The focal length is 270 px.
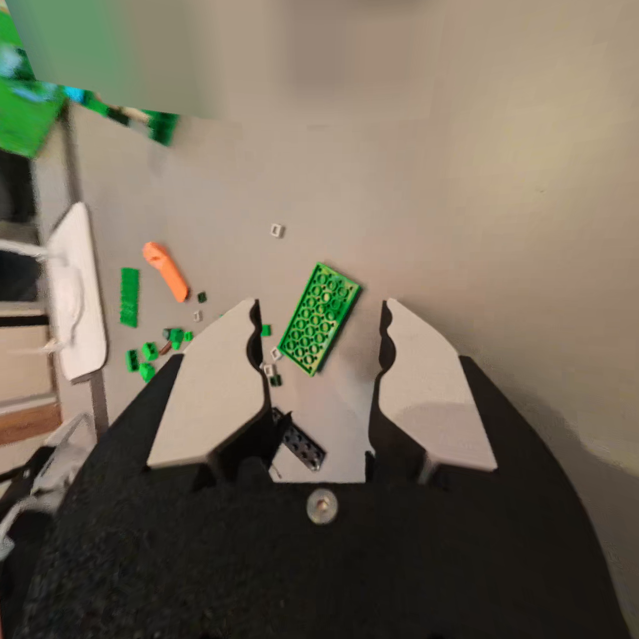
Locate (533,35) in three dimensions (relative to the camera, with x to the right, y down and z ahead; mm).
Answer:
(87, -115, 109)

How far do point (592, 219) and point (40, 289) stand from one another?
4.27 meters

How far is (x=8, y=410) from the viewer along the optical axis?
100.44 inches

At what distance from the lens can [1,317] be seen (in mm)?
1089

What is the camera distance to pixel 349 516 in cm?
4.8

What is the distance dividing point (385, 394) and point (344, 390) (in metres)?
0.09

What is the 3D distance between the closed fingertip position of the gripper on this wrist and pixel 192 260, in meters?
0.15

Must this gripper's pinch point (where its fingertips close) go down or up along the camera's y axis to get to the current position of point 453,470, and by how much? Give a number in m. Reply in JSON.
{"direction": "down", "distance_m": 0.042}

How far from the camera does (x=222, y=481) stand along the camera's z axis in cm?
6.7

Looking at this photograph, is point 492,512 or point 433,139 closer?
point 492,512

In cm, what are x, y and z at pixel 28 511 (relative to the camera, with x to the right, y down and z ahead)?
(-33.5, 22.1, 30.8)

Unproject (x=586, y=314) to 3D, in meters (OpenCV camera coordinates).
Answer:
(0.104, -0.002, 0.104)

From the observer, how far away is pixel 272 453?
191 millimetres

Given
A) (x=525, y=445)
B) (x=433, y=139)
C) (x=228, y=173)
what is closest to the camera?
(x=525, y=445)

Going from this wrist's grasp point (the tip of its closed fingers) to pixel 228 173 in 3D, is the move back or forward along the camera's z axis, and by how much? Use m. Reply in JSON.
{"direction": "forward", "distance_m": 0.066}

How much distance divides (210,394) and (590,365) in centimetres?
13.9

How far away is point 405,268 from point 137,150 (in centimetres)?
31.5

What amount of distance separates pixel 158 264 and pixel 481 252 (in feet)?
0.87

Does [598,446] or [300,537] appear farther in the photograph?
[598,446]

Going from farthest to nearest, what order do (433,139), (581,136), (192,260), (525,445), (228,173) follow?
(192,260)
(228,173)
(433,139)
(581,136)
(525,445)

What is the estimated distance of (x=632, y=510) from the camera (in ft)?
0.33

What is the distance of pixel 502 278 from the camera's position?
0.12 m

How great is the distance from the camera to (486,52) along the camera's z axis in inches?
4.65

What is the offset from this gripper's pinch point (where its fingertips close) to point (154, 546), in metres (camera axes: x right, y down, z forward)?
(-0.028, 0.047, -0.100)

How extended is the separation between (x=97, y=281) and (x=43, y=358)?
365.9 cm

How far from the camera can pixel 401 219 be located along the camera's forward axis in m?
0.14

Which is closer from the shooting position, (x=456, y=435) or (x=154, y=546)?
(x=154, y=546)
